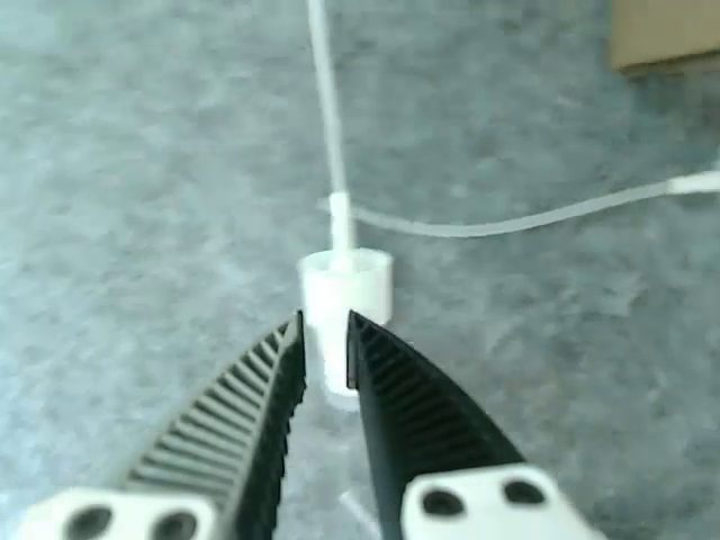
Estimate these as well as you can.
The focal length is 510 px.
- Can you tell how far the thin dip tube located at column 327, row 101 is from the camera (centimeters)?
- About 12.5 centimeters.
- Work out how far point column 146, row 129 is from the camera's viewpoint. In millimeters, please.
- About 129 millimeters.
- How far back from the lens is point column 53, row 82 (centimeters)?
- About 12.7 centimeters.
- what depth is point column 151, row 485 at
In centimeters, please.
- About 7.8 centimeters.
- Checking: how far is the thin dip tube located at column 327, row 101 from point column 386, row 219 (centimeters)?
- About 3.3 centimeters.
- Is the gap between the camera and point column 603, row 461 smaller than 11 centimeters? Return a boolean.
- False
